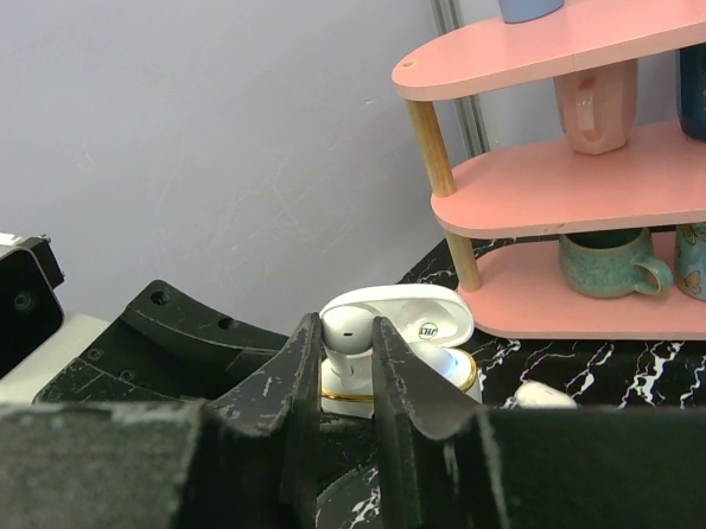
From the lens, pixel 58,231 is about 513 mm away.
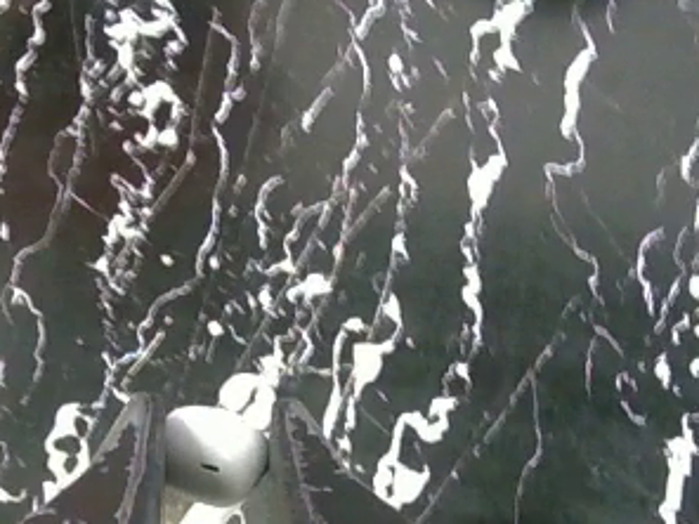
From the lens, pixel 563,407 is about 435 mm away.
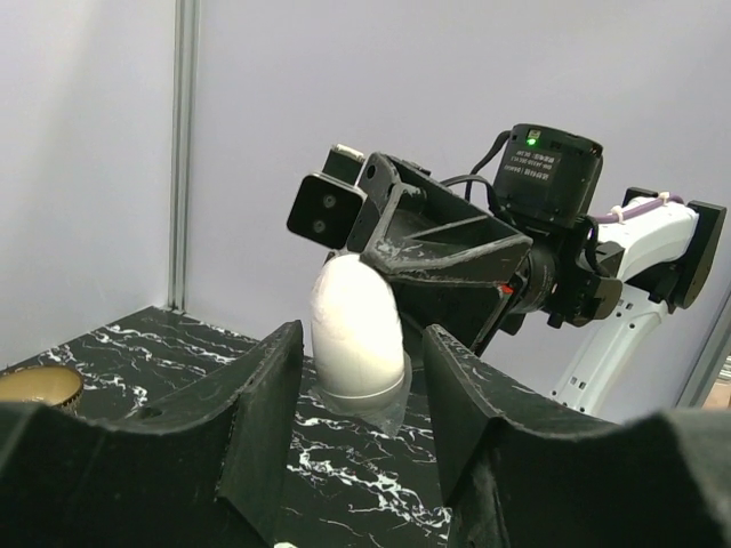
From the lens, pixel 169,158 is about 904 mm away.
